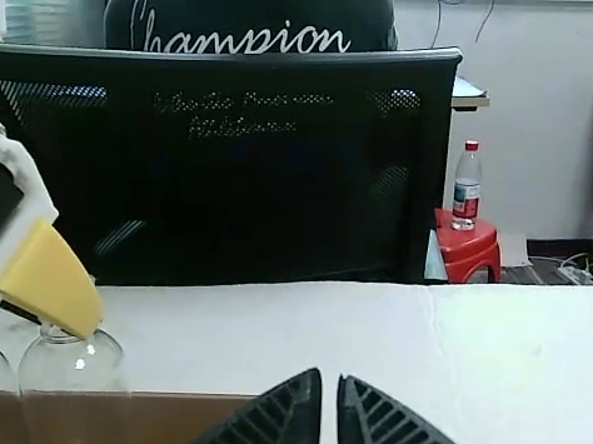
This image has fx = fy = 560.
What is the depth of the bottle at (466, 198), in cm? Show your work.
Physical span ≈ 22.3 cm
Endpoints: (463, 230), (472, 140)
Apparent span = sqrt((472 - 463)^2 + (230 - 140)^2) = 90 px
Depth = focal length * physical span / apparent span = 560 * 22.3 / 90 = 138.8 cm
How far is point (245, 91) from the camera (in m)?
0.490
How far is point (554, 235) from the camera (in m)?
2.298
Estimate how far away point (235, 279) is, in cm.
68.6
